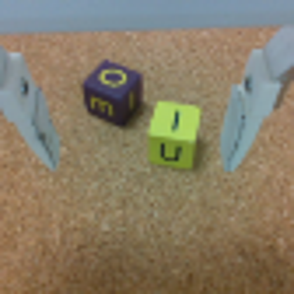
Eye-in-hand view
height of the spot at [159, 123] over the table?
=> 3.5cm.
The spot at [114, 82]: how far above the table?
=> 3.4cm.
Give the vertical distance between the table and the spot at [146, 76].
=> 0.0cm.
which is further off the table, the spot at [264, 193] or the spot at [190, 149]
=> The spot at [190, 149].
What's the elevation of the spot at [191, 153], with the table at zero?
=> 2.2cm.
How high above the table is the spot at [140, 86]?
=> 2.4cm.
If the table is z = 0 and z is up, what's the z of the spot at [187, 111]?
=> 3.5cm.
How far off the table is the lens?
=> 23.6cm.
